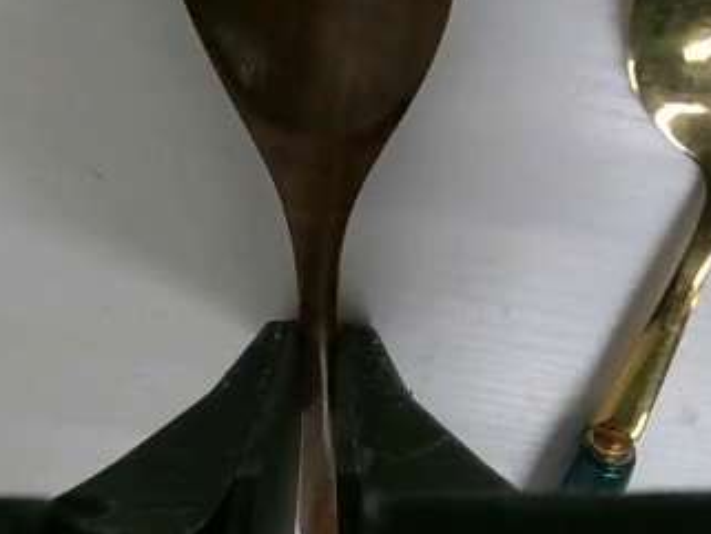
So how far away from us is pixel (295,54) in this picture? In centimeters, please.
10.3

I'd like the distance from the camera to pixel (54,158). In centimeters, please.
13.2

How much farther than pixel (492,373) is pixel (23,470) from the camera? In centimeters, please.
4.7

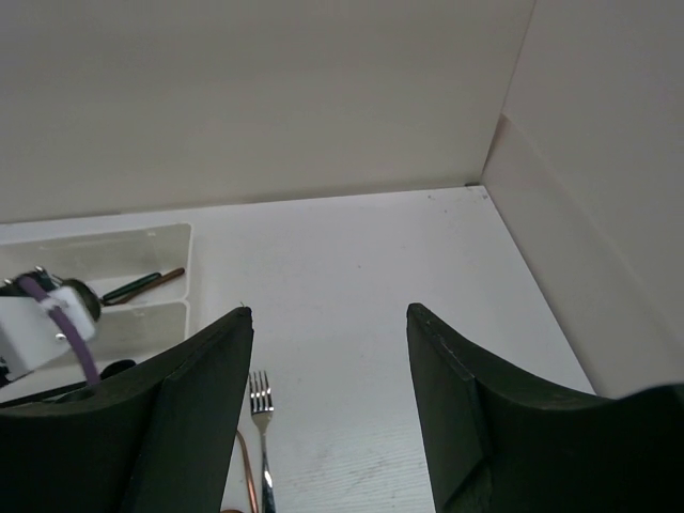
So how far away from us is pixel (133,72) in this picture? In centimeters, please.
56.1

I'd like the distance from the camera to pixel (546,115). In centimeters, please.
58.7

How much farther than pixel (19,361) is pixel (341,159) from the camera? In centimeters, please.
46.3

